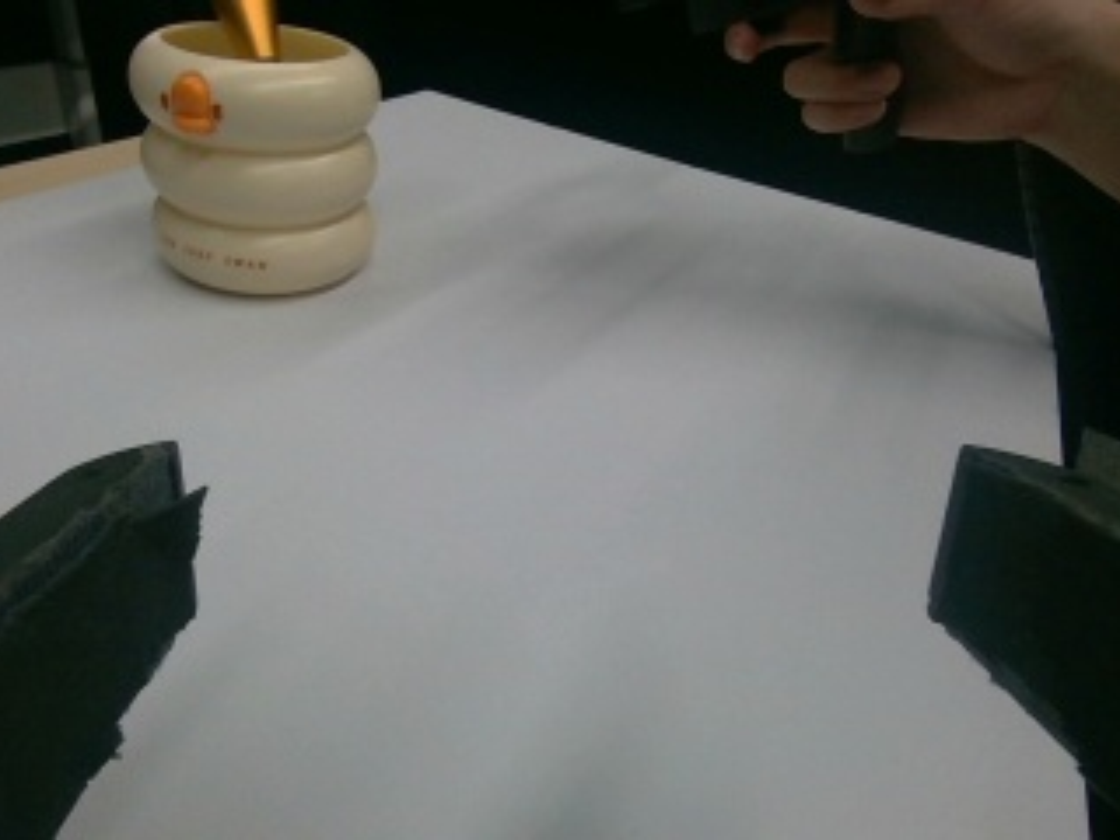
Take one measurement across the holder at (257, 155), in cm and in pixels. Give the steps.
True size: about 9.6 cm
Edge pixels: (141, 148), (372, 148)
Size in the image = 372 - 141 = 231 px
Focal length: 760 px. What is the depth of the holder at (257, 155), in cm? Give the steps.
Depth = focal length * true size / size in the image = 760 * 9.6 / 231 = 31.6 cm
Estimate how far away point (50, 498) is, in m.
0.073
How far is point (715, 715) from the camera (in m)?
0.198
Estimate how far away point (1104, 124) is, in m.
0.328
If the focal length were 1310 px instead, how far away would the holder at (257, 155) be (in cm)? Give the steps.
Depth = focal length * true size / size in the image = 1310 * 9.6 / 231 = 54.4 cm
